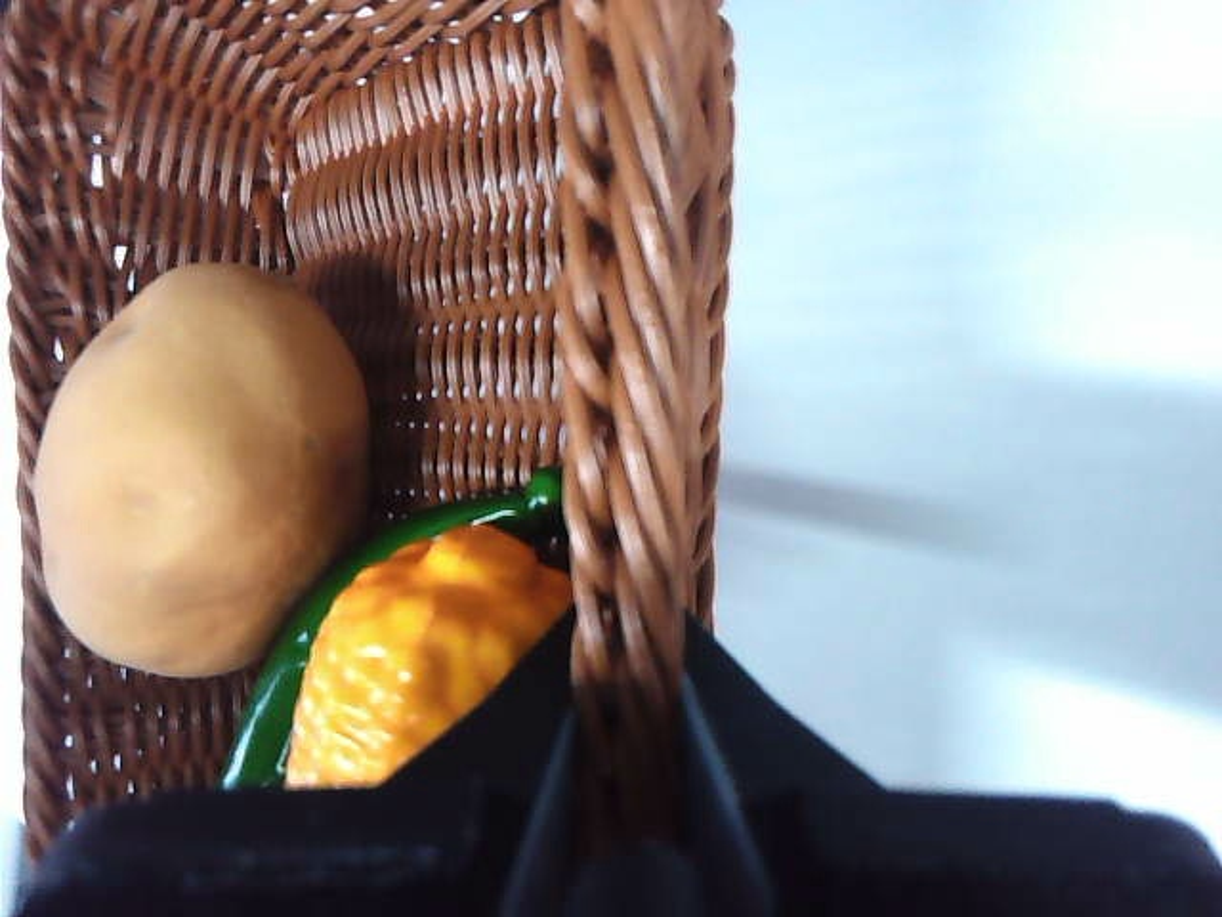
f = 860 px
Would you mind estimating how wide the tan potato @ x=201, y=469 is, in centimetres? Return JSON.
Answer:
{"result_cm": 6.4}
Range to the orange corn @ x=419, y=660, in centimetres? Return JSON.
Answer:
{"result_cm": 13.8}
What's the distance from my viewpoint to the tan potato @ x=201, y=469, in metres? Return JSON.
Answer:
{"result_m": 0.166}
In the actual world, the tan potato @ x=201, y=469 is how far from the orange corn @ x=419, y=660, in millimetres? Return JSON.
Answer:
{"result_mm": 64}
